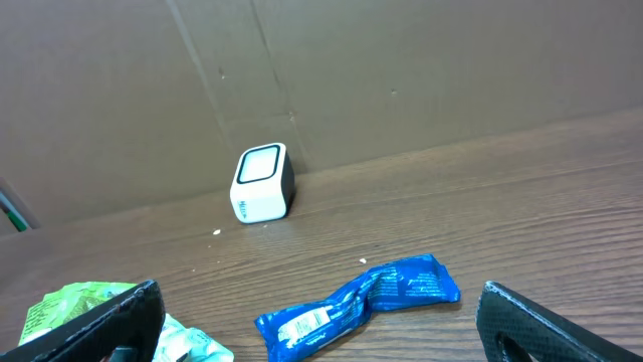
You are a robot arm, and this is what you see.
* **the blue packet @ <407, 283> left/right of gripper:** right
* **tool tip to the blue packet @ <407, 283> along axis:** 6.3 in
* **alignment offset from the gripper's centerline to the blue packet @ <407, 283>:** right: 3.2 in, down: 5.5 in
